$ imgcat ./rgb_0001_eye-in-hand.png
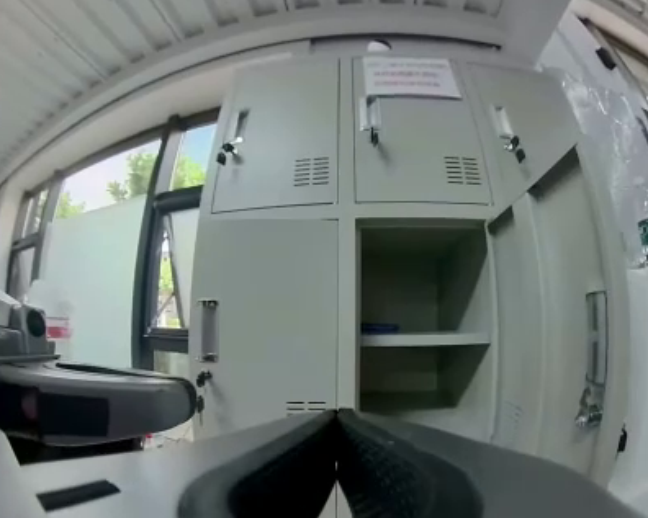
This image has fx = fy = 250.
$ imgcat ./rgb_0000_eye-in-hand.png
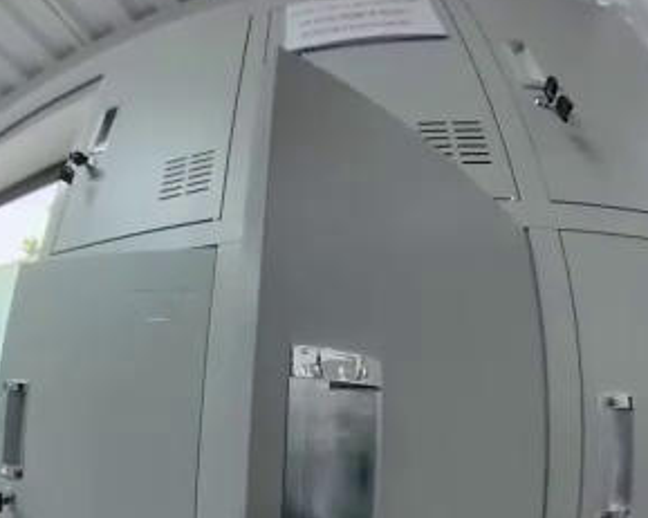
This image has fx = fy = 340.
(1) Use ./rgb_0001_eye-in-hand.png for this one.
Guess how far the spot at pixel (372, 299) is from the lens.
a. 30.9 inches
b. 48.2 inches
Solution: a. 30.9 inches
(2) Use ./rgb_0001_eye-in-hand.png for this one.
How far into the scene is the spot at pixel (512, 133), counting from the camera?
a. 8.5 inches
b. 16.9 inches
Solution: b. 16.9 inches
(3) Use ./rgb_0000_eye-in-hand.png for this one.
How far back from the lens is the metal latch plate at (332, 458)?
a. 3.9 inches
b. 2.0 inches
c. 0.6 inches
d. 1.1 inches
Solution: a. 3.9 inches
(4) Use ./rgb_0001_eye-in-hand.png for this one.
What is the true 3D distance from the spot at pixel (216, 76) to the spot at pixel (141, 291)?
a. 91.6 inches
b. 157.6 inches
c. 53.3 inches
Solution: c. 53.3 inches
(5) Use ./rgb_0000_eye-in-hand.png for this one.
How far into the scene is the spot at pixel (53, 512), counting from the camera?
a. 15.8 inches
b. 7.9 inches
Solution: b. 7.9 inches
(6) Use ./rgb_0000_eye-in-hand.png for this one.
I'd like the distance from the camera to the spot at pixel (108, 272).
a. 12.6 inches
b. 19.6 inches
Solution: a. 12.6 inches
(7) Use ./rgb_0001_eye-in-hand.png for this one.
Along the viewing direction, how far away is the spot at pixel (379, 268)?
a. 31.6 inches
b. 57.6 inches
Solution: a. 31.6 inches
